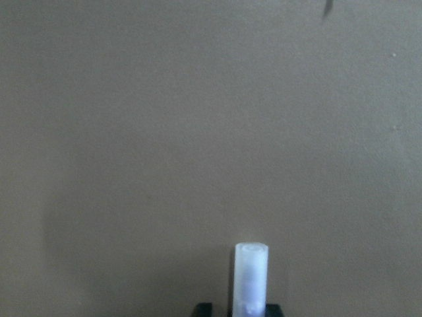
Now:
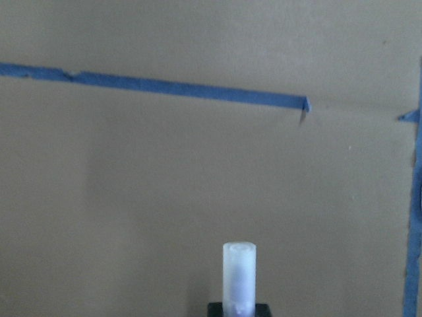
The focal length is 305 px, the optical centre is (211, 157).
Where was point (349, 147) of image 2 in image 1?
[393, 54]
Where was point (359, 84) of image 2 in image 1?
out of view
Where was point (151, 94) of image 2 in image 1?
out of view
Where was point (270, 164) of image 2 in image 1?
[277, 77]
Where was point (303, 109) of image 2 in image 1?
out of view
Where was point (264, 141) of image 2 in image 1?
[271, 43]
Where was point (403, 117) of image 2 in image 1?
out of view
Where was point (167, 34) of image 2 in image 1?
out of view
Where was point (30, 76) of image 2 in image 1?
out of view
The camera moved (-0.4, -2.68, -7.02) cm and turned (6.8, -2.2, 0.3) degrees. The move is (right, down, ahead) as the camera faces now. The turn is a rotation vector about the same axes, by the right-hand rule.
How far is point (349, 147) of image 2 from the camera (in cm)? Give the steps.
Match in image 1: (393, 54)
Lens distortion: small
Without the rotation = (393, 54) rotated by (-6.8, 2.2, -0.3) degrees = (403, 90)
Shift in y = 90 - 147 = -57 px
Pixels from centre = 90 - 157 = -67 px
Depth = (focal length * move down - pixels from centre * move ahead) / shift = (305 * (-2.68) - (-67) * (-7.02)) / (-57) = (-817.4 - 470.34) / (-57) = -1287.74 / (-57) = 22.6 cm
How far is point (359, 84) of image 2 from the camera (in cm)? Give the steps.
Match in image 1: out of view, so can't triangulate
Depth by eye ≈ 23.0 cm
